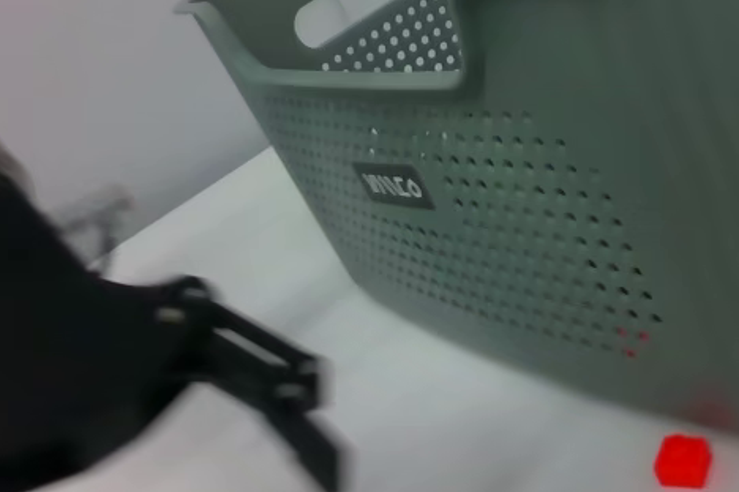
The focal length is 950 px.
Measured across, the small red block at pixel (681, 464) comes to 2 centimetres.
Between the grey-green storage bin and the small red block at pixel (681, 464), the one more in the foreground is the grey-green storage bin.
